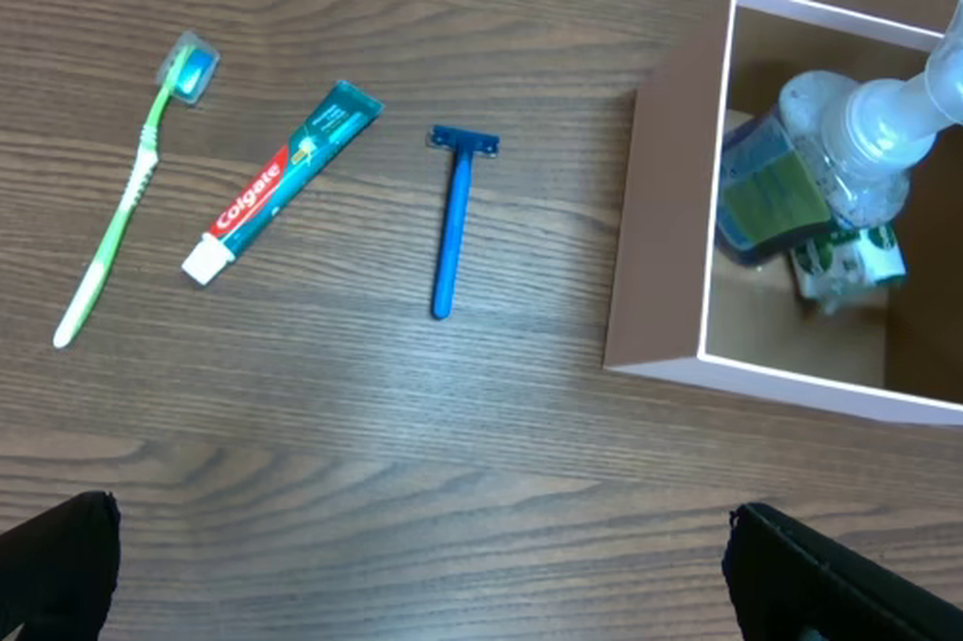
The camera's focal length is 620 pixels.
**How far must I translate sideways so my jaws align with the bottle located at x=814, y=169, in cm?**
Right 18.3 cm

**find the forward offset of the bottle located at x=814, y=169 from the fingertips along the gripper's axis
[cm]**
Approximately 21.9 cm

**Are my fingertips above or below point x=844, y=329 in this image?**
Below

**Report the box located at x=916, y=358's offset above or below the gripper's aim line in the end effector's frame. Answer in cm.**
Down 12.0 cm

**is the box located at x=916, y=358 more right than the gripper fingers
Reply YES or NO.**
YES

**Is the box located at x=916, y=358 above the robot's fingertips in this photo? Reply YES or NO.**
YES

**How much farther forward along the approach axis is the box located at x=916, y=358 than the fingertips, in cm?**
Approximately 24.7 cm

